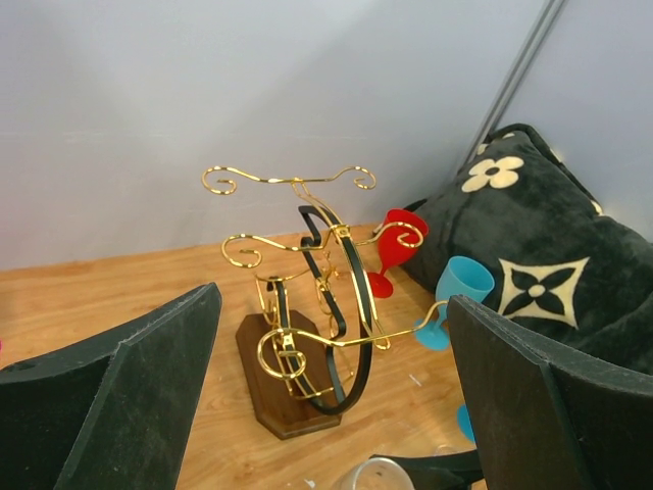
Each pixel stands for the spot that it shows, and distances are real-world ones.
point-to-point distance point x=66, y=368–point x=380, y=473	0.363 m.
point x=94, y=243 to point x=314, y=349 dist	0.411 m.
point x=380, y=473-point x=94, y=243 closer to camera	Point x=380, y=473.
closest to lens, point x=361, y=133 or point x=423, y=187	Point x=361, y=133.
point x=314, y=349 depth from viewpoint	0.646 m.
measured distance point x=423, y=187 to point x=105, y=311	0.762 m.
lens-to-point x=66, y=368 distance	0.071 m.
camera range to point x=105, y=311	0.611 m.
